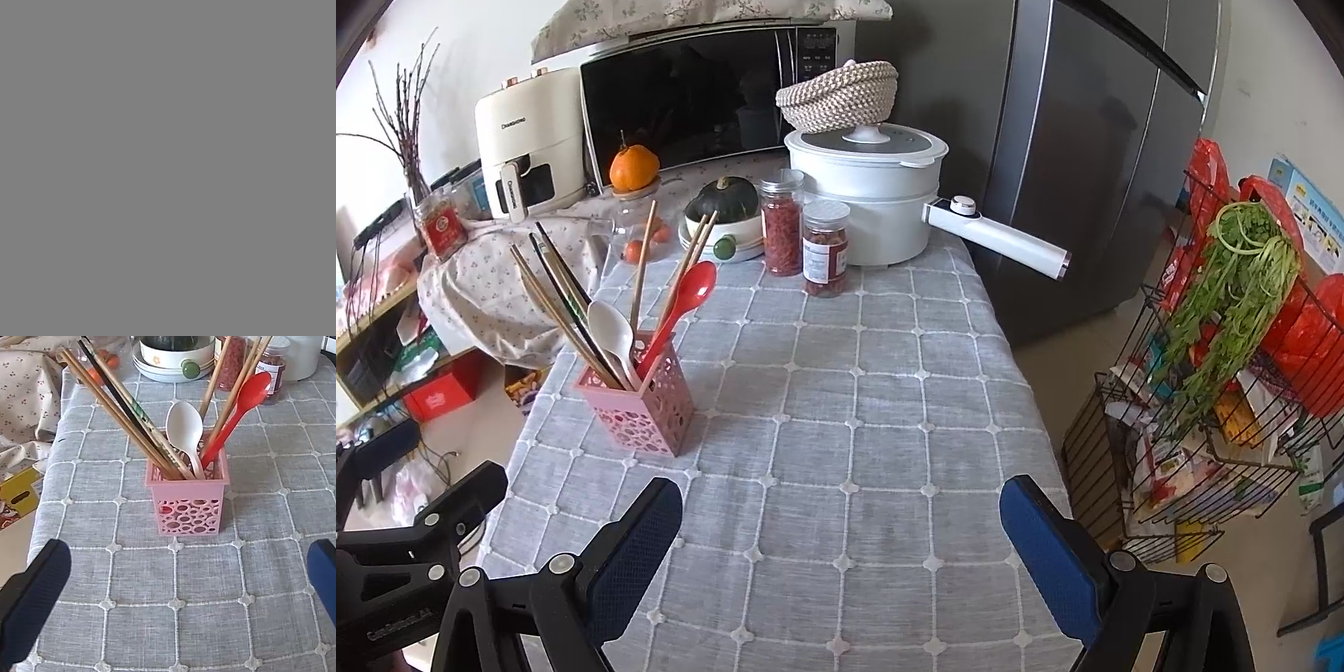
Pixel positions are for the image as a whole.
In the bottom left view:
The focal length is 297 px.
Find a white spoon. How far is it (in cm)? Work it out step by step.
Pixel: (185, 433)
Edges: (167, 438), (200, 439)
Apparent size = sqrt((200 - 167)^2 + (439 - 438)^2) = 33 px
True size: about 3.3 cm
Distance = focal length * true size / apparent size = 297 * 3.3 / 33 = 29.7 cm
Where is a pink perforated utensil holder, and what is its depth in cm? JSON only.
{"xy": [189, 502], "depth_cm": 29.0}
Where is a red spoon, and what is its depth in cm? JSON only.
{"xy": [242, 404], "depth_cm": 28.9}
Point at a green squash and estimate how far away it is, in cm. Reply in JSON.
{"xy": [174, 343], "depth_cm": 52.2}
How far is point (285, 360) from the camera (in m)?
0.512
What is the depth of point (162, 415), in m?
0.493
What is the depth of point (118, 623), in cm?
25.9
